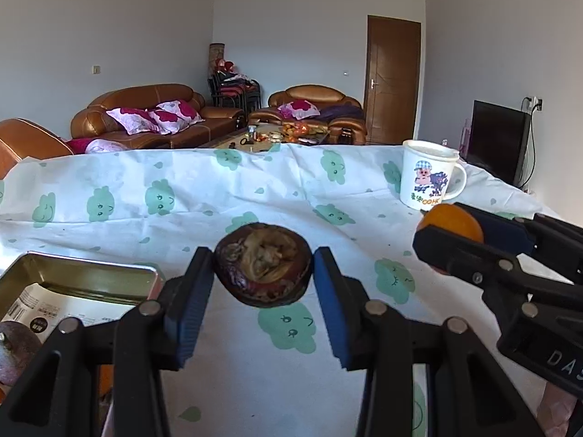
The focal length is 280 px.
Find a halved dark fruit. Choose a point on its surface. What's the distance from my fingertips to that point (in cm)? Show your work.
Where the fingertips would meet: at (262, 256), depth: about 13.1 cm
Halved dark fruit: at (261, 262), depth: about 10.7 cm
Ahead = object depth - fingertip depth = 10.7 - 13.1 = -2.4 cm
Right of the fingertips: about 0.0 cm
Down from the fingertips: about -0.4 cm
Total distance = sqrt(ahead^2 + right^2 + down^2) = sqrt((-2.4)^2 + 0.0^2 + (-0.4)^2) = 2.4 cm
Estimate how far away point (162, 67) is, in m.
3.37
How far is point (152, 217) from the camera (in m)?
0.35
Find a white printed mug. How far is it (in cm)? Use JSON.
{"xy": [430, 164], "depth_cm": 36.4}
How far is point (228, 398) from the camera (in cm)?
13.9
